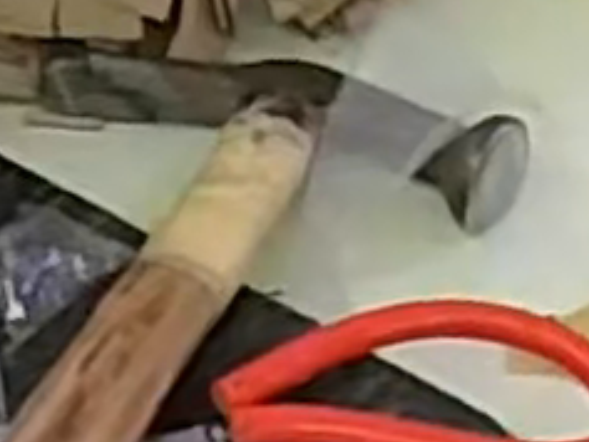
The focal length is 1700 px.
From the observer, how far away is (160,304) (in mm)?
404

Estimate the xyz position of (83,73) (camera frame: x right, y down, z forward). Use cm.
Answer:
(-6.1, -4.3, 50.3)

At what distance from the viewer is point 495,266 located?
0.47 metres

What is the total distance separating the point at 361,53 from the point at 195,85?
0.164 feet

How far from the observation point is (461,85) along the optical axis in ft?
1.65

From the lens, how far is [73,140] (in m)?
0.50

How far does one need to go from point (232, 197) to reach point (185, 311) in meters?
0.05

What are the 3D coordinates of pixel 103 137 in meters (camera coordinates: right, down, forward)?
(-0.056, -0.024, 0.505)

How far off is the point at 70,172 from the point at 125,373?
11.6 cm

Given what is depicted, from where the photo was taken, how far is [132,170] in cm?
49.0

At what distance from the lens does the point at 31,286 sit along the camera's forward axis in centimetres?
44.4

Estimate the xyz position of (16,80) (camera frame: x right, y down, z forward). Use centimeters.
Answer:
(-8.4, -4.2, 52.0)

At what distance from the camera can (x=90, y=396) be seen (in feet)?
1.24

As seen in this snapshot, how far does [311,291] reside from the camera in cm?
46.6

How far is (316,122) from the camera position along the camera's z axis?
48.0 centimetres
